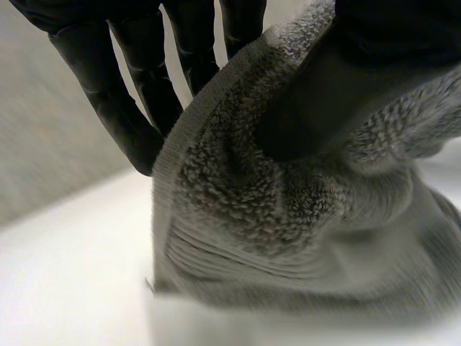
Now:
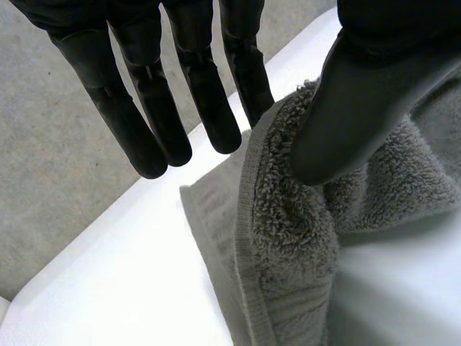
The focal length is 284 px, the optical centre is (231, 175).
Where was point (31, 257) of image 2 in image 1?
[0, 210]
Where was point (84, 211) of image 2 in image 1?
[73, 180]
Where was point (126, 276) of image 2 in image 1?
[94, 278]
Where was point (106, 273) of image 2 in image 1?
[73, 263]
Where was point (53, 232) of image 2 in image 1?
[33, 191]
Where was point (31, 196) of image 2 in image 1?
[22, 147]
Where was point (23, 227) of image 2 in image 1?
[3, 177]
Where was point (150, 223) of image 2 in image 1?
[138, 223]
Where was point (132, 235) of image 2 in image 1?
[115, 228]
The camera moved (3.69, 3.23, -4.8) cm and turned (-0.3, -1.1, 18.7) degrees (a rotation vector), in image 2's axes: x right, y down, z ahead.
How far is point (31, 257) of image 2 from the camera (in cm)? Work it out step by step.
Same point in image 1: (0, 210)
Lens distortion: small
With the camera's turn undone = (0, 210) rotated by (0.3, 1.1, -18.7) degrees = (32, 278)
Shift in y = 278 - 257 = 21 px
Pixels from centre = 278 - 175 = 103 px
Depth = (focal length * move down - pixels from centre * move ahead) / shift = (284 * 3.23 - 103 * (-4.8)) / 21 = (917.32 - (-494.4)) / 21 = 1411.72 / 21 = 67.2 cm
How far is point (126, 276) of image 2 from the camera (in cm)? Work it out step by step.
Same point in image 1: (94, 278)
Lens distortion: small
With the camera's turn undone = (94, 278) rotated by (0.3, 1.1, -18.7) degrees = (140, 313)
Shift in y = 313 - 276 = 37 px
Pixels from centre = 313 - 175 = 138 px
Depth = (focal length * move down - pixels from centre * move ahead) / shift = (284 * 3.23 - 138 * (-4.8)) / 37 = (917.32 - (-662.4)) / 37 = 1579.72 / 37 = 42.7 cm
